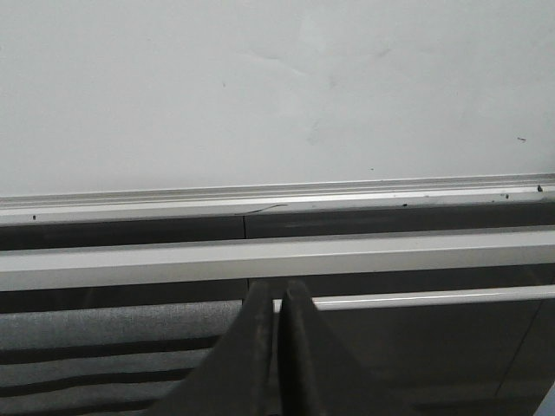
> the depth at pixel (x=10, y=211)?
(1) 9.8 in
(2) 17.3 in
1
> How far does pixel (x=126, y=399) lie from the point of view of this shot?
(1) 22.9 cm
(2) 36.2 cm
2
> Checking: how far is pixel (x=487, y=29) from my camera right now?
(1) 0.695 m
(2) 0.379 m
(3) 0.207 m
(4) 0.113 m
3
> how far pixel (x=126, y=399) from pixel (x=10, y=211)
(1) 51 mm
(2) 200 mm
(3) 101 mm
2
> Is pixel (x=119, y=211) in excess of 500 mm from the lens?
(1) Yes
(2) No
2
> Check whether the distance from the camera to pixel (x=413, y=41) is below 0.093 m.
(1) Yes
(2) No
2
